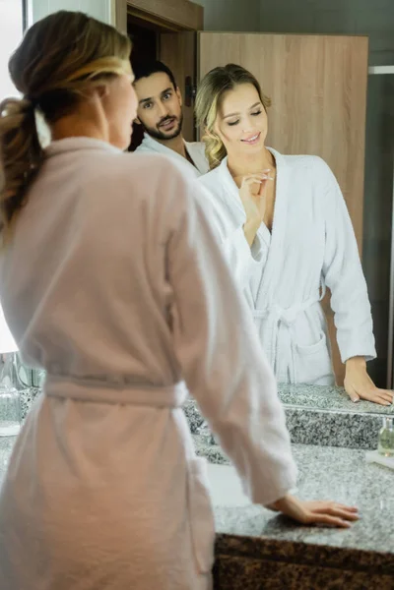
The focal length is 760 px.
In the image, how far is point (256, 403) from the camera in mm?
974

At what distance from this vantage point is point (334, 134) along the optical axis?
151 cm

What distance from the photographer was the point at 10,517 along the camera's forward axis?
1054 mm

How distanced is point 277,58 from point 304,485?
841 mm

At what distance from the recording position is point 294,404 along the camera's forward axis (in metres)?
1.61

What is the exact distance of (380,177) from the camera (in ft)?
4.84

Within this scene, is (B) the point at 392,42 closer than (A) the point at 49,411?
No

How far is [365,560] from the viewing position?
3.43ft

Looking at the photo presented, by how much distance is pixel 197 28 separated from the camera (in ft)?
5.13

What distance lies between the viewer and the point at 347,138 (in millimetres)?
1497

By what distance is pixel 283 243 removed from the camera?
1554 mm

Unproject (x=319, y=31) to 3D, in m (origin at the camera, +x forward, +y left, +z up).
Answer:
(1.49, -0.24, 0.52)

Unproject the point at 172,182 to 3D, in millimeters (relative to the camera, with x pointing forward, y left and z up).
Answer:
(929, 30, 139)

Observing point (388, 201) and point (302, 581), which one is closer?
point (302, 581)

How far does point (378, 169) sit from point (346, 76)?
0.19 meters

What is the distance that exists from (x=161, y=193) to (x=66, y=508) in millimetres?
425

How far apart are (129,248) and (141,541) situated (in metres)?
0.37

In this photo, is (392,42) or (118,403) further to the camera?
(392,42)

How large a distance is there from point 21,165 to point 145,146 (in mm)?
616

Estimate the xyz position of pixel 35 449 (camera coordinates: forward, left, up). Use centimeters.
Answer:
(103, 22, -21)

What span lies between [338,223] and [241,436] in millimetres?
695
